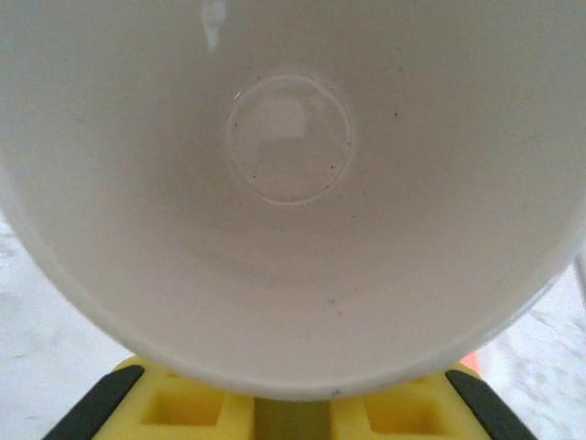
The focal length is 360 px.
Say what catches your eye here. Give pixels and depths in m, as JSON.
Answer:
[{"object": "mug", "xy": [288, 137], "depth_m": 0.136}]

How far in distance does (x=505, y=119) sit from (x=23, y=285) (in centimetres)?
28.8

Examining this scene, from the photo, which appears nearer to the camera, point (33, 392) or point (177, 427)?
point (177, 427)

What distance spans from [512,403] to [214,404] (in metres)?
0.511

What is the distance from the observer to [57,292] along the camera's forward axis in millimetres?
248

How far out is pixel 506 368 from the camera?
45.1 cm

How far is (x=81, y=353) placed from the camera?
24.3 centimetres

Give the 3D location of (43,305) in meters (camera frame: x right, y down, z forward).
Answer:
(-0.169, 0.059, 0.241)

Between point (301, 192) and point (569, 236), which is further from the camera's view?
point (301, 192)

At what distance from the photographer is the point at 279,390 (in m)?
0.045

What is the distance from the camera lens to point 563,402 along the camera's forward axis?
19.12 inches

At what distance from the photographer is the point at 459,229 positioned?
6.5 cm

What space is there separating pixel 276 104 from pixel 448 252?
9.3 centimetres

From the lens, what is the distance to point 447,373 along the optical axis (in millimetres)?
62

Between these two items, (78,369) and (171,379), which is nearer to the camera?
(171,379)

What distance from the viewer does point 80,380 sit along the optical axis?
0.238 metres

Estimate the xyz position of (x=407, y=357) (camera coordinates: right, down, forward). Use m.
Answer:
(0.015, 0.018, 0.047)

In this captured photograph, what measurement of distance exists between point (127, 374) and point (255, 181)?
0.085 metres
